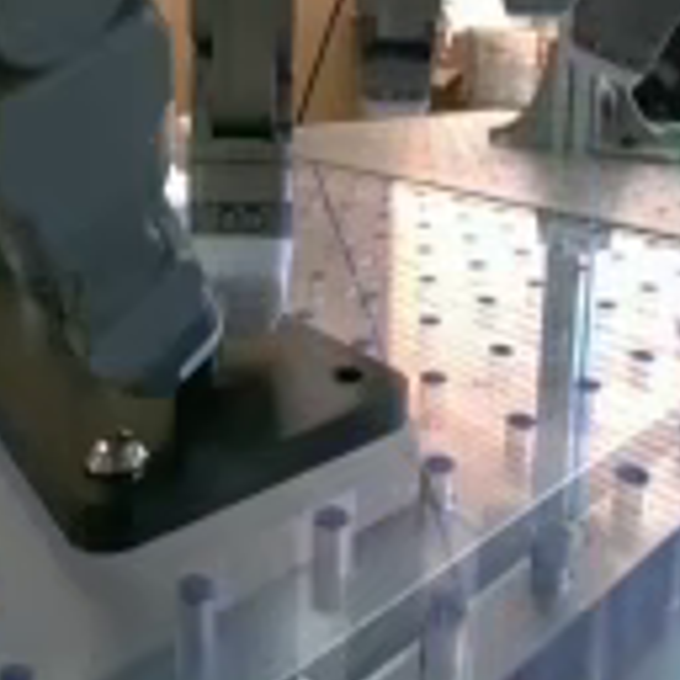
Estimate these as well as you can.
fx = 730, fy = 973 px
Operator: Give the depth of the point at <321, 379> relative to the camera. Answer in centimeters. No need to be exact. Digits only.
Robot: 15
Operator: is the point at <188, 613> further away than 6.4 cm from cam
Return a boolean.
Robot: True
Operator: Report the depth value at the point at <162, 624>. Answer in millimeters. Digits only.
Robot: 98
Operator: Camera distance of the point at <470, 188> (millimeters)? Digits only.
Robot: 376
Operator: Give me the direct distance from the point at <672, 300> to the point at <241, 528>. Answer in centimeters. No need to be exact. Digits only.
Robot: 15
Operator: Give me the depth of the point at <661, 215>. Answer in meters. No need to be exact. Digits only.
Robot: 0.32
